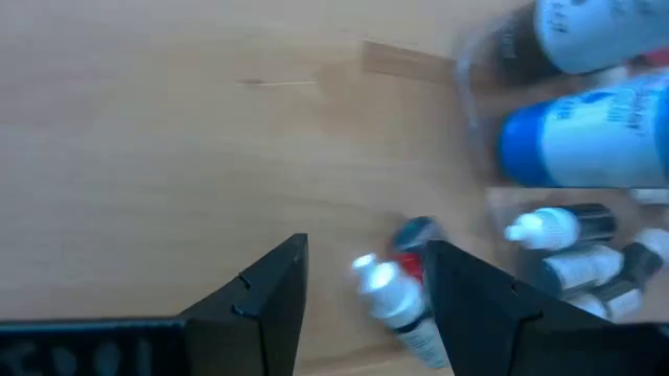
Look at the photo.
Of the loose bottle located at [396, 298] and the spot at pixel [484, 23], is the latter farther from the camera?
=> Yes
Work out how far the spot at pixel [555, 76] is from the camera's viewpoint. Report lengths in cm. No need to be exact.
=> Around 15 cm
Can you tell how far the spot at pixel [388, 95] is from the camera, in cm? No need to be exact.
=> Around 14 cm
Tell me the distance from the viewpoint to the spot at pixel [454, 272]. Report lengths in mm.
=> Around 83 mm
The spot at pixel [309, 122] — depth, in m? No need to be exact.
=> Around 0.12 m
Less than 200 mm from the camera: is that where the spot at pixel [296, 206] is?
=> Yes
